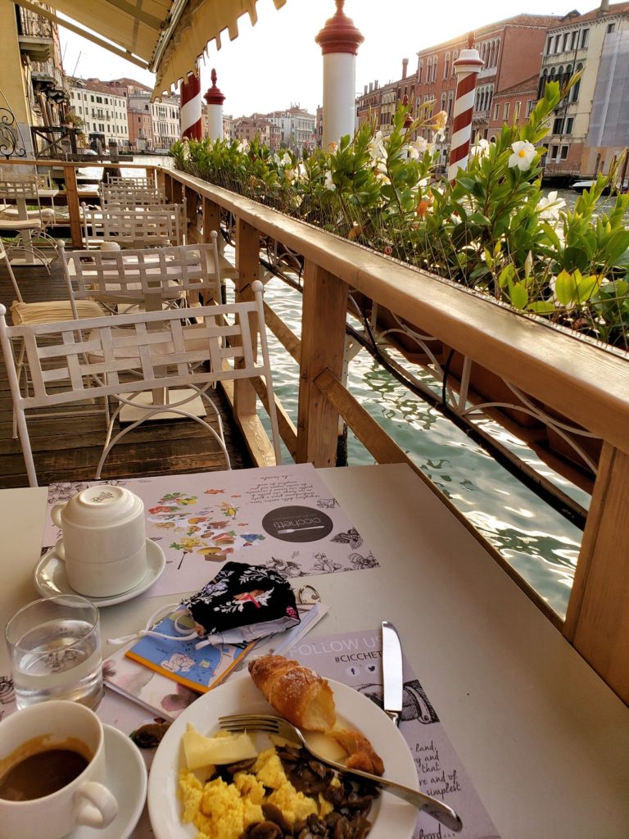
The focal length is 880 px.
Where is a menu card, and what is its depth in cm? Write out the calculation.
Pixel: (237, 523)
Endpoints: (48, 511), (360, 536)
Size in the image = √((360 - 48)² + (536 - 511)²) = 313 px
True size ≈ 35.9 cm
Distance from the camera = focal length × true size / size in the image = 880 × 35.9 / 313 = 100.9 cm
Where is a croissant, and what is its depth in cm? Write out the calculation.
Pixel: (311, 705)
Endpoints: (255, 659), (383, 771)
Size in the image = √((383 - 255)² + (771 - 659)²) = 170 px
True size ≈ 13.5 cm
Distance from the camera = focal length × true size / size in the image = 880 × 13.5 / 170 = 69.9 cm
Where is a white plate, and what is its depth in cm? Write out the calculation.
Pixel: (60, 584)
Endpoints: (33, 579), (162, 570)
Size in the image = √((162 - 33)² + (579 - 570)²) = 129 px
True size ≈ 13.0 cm
Distance from the camera = focal length × true size / size in the image = 880 × 13.0 / 129 = 88.7 cm
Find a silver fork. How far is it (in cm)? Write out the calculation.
Pixel: (376, 779)
Endpoints: (219, 718), (461, 822)
Size in the image = √((461 - 219)² + (822 - 718)²) = 263 px
True size ≈ 19.8 cm
Distance from the camera = focal length × true size / size in the image = 880 × 19.8 / 263 = 66.3 cm
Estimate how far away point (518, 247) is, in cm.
111.8
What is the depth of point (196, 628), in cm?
81.9
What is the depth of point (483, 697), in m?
0.762
